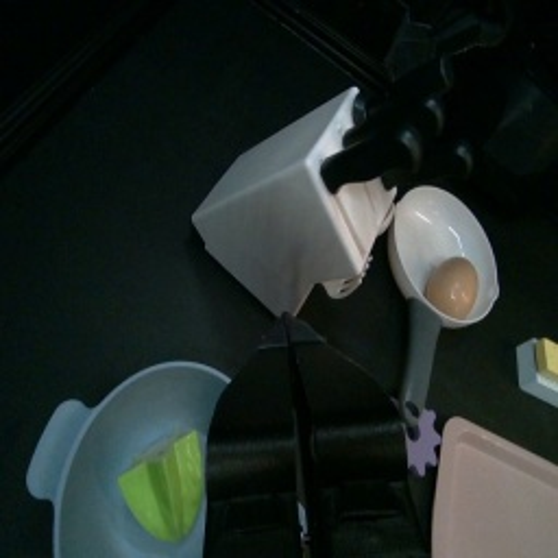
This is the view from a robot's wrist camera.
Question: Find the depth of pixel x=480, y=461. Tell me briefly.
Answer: Estimated at 0.294 m.

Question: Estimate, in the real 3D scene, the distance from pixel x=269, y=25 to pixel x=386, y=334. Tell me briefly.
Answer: Looks like 0.308 m.

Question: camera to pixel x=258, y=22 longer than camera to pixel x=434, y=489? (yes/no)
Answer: Yes

